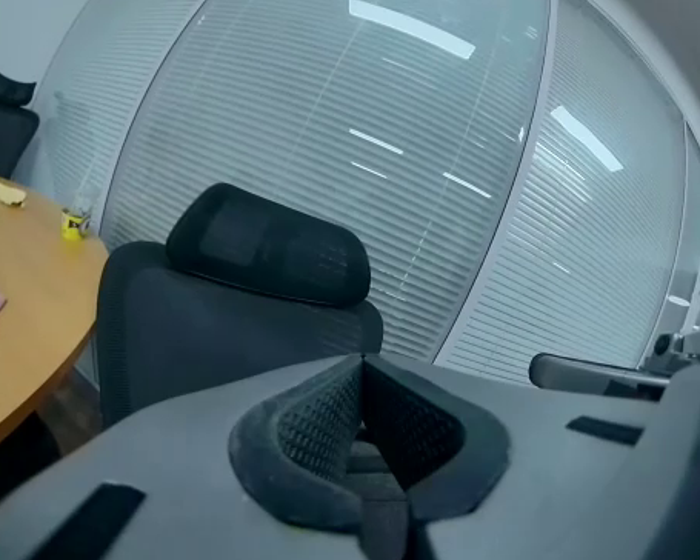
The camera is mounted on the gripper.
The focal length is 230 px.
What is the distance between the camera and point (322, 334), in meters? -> 0.45 meters
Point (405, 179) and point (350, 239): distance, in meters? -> 0.20 meters
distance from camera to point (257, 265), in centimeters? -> 37 centimeters
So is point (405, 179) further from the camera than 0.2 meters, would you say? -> yes
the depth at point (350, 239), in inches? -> 18 inches
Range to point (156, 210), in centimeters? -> 50 centimeters
